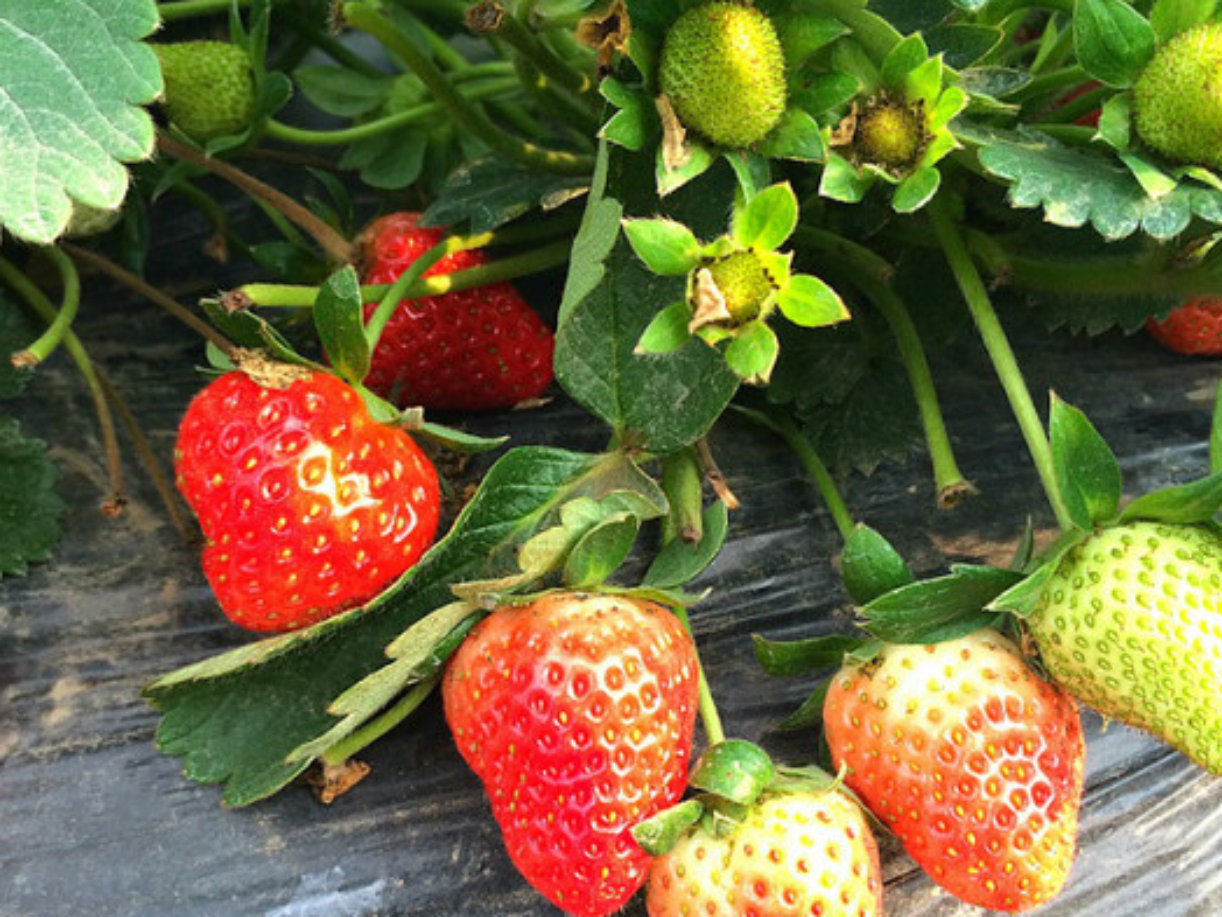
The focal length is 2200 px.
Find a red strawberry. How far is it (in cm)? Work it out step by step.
Location: (577, 736)
Edge pixels: (570, 593), (584, 915)
Size in pixels = √((584 - 570)² + (915 - 593)²) = 322 px
Physical size ≈ 4.3 cm
Depth = focal length · physical size / size in pixels = 2200 · 4.3 / 322 = 29.4 cm
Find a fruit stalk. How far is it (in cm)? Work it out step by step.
Location: (423, 283)
Edge pixels: (239, 297), (565, 262)
Size in pixels = √((565 - 239)² + (297 - 262)²) = 328 px
Physical size ≈ 5.0 cm
Depth = focal length · physical size / size in pixels = 2200 · 5.0 / 328 = 33.5 cm
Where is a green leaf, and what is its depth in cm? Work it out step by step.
Location: (343, 649)
Edge pixels: (185, 766), (595, 458)
Size in pixels = √((595 - 185)² + (766 - 458)²) = 513 px
Physical size ≈ 7.4 cm
Depth = focal length · physical size / size in pixels = 2200 · 7.4 / 513 = 31.7 cm
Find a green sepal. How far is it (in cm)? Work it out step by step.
Location: (938, 605)
Edge pixels: (866, 628), (1022, 577)
Size in pixels = √((1022 - 866)² + (628 - 577)²) = 164 px
Physical size ≈ 2.2 cm
Depth = focal length · physical size / size in pixels = 2200 · 2.2 / 164 = 29.5 cm
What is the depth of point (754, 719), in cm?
32.9
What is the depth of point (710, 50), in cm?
28.7
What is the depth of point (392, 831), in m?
0.324
